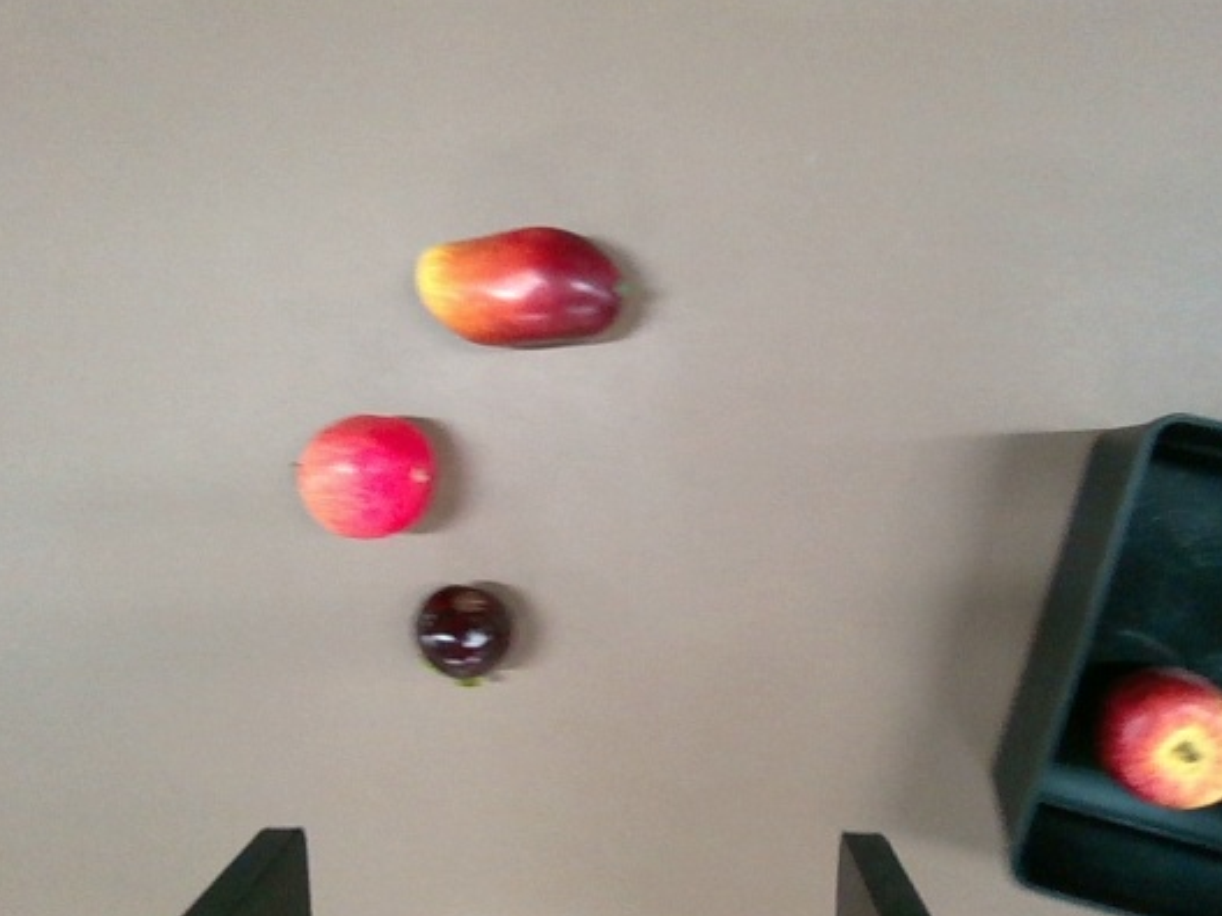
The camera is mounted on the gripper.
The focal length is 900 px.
If the image were spun a whole turn in its own plane, would the dark fruit at pixel 464,622 lie to the left or right of the apple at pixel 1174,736? Left.
Would it be false to say the apple is to the right of the dark fruit at pixel 464,622 from the camera's view? No.
Which way, left or right, is the correct direction to pan the camera to centre the bright red fruit at pixel 367,471? Left.
Compared with the spot now at the image centre, does the box at pixel 1211,562 slip out of the picture later or earlier when the camera turns left? Earlier.
